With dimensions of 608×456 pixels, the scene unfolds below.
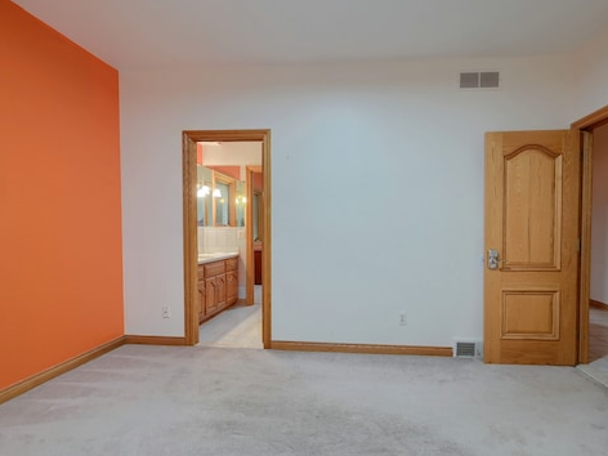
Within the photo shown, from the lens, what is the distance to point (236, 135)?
3.45 metres

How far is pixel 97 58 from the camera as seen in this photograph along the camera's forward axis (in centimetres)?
337

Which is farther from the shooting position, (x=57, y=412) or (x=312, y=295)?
(x=312, y=295)

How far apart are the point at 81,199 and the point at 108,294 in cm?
95

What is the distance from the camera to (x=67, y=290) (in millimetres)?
2995

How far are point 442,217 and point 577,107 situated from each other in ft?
4.87

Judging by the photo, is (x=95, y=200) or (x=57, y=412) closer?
(x=57, y=412)

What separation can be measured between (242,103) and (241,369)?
8.23 ft

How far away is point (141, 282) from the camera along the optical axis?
11.8 ft

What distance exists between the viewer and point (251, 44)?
9.86 ft

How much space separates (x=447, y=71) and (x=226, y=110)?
7.11 feet

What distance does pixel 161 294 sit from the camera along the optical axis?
3.57 m

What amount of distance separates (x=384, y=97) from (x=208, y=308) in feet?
10.7

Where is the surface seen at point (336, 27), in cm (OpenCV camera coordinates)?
(27, -158, 271)

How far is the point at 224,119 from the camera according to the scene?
3.48 meters

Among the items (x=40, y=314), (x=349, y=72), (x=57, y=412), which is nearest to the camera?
(x=57, y=412)

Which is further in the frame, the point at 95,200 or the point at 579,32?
the point at 95,200

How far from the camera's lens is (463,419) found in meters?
2.05

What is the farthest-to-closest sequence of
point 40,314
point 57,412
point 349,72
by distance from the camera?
point 349,72
point 40,314
point 57,412

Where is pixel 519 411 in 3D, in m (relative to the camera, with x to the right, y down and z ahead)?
(1.44, 1.22, 2.11)

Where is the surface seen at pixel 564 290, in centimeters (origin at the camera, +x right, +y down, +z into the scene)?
(232, 55, 282)

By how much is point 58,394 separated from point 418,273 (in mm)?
3044

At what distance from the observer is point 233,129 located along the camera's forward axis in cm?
346
